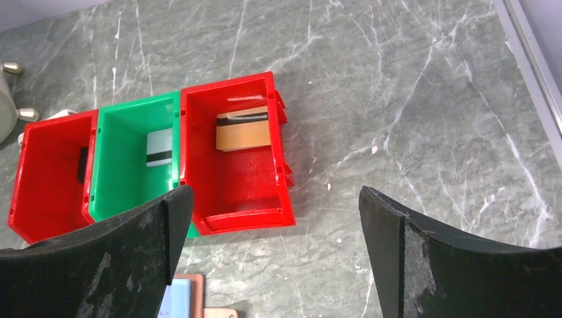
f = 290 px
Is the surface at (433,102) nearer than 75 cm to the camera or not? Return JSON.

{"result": true}

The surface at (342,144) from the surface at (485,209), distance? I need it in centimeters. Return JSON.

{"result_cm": 18.0}

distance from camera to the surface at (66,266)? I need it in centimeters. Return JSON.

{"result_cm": 6.4}

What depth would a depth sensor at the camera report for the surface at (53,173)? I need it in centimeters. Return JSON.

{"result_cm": 41.8}

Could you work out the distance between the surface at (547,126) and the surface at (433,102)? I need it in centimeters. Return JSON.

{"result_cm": 12.8}

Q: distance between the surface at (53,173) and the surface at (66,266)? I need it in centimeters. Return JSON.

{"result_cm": 46.0}

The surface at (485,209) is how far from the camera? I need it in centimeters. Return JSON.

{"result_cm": 32.6}

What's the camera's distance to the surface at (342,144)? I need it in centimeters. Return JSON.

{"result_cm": 38.2}

